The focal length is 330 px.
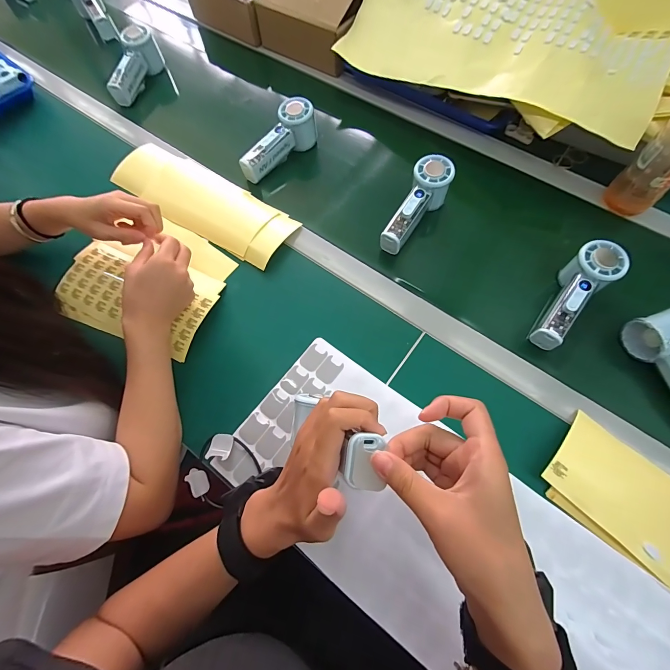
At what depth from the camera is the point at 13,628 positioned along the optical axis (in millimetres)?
653

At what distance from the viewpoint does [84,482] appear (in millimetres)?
295

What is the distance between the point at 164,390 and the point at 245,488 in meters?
0.158

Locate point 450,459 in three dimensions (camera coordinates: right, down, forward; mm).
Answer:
(82, 89, 234)

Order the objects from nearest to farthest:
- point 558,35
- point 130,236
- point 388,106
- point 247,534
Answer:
point 247,534 → point 130,236 → point 558,35 → point 388,106

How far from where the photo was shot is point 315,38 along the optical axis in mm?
616

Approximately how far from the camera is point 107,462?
32.0 cm

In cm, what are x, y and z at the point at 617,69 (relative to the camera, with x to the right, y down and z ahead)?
(41.5, -38.8, 48.7)

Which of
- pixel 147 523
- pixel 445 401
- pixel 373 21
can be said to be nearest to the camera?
pixel 445 401

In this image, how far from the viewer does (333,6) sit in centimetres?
59.0

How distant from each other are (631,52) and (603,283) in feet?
1.245

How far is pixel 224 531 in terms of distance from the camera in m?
0.287

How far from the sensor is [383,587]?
0.322 metres

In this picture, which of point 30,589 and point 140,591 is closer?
point 140,591

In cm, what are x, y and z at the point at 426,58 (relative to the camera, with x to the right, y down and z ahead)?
(14.8, -44.2, 53.8)

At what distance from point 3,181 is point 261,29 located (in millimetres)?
566

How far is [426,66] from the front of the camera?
537 mm

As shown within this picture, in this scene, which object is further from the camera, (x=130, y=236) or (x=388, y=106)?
(x=388, y=106)

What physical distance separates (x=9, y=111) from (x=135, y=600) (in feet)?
2.787

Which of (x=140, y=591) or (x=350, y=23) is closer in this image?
(x=140, y=591)

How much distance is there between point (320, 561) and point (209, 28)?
103.9cm

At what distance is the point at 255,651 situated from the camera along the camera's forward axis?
0.260 metres

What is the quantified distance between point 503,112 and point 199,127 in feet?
2.183
